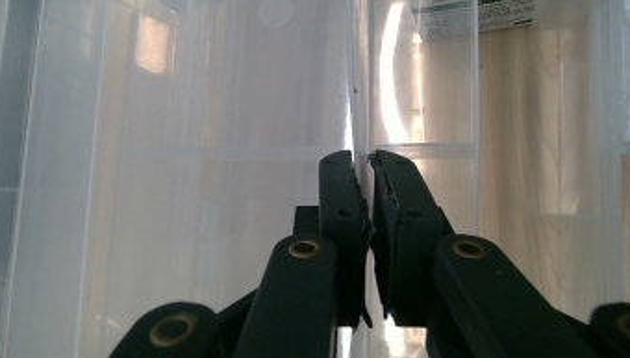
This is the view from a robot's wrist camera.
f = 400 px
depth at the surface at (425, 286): 8.2 cm
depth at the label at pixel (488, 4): 22.6 cm
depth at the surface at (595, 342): 5.8 cm
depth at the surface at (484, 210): 26.0 cm
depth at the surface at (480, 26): 25.8 cm
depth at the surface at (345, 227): 8.3 cm
